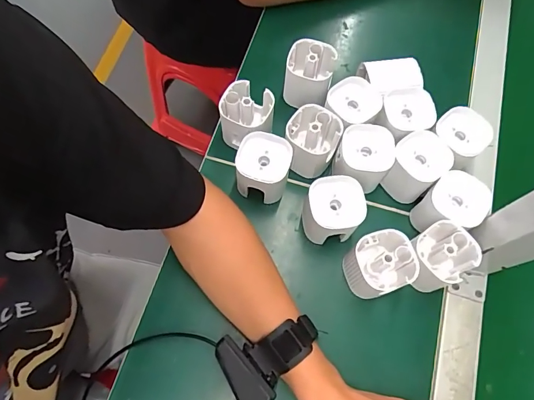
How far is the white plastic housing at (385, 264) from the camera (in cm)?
39.0
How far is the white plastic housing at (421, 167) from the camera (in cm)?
42.8
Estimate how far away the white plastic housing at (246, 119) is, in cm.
44.7
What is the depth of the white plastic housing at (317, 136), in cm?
43.9
